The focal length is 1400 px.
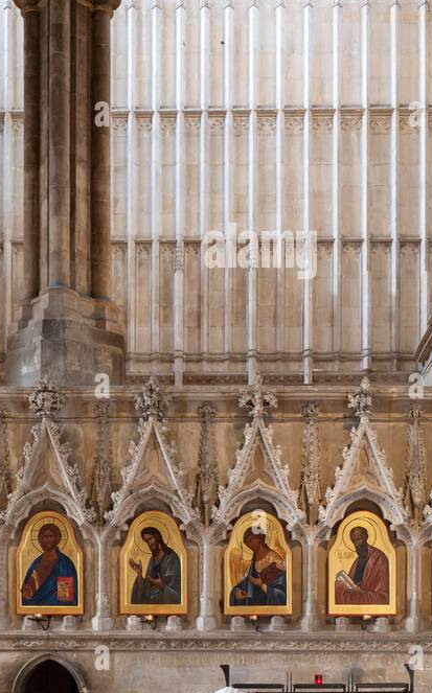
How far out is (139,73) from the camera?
21156 millimetres

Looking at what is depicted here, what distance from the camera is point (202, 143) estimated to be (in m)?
21.1

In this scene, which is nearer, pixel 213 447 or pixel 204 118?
pixel 213 447

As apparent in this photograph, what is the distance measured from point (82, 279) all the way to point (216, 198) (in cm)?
832

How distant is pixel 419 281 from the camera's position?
2078 cm

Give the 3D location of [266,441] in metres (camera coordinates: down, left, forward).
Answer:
(0.77, -0.41, 11.34)

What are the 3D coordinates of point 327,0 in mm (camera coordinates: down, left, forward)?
(-5223, -1687, 20951)

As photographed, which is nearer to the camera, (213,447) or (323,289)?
(213,447)

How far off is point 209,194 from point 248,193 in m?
0.58

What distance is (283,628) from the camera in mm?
11367

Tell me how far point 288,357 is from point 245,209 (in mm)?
2331

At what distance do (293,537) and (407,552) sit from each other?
3.06 ft

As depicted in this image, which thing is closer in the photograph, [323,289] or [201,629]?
[201,629]

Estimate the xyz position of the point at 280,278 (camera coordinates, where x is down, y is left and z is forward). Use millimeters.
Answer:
(-1024, -977, 21067)

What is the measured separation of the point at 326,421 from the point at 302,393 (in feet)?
1.02

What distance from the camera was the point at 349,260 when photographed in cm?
2096

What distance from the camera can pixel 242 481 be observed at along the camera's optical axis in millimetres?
11354

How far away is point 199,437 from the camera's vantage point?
11494mm

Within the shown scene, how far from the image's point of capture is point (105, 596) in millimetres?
11373

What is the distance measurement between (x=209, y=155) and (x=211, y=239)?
130cm

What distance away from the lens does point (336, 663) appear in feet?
37.0
